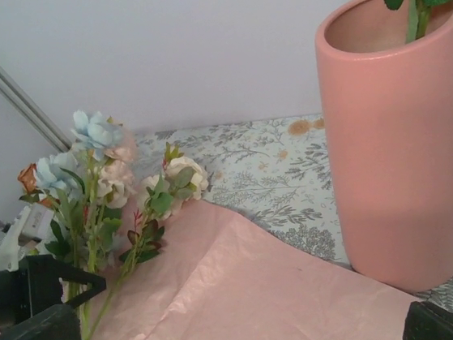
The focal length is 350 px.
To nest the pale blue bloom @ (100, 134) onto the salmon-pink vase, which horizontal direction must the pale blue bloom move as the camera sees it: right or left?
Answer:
right
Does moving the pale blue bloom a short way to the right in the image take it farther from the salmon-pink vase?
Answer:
no
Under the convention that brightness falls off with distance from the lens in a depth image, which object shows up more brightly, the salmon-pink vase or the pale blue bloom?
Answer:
the salmon-pink vase
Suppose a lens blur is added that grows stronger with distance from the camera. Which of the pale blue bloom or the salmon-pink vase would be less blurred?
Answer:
the salmon-pink vase
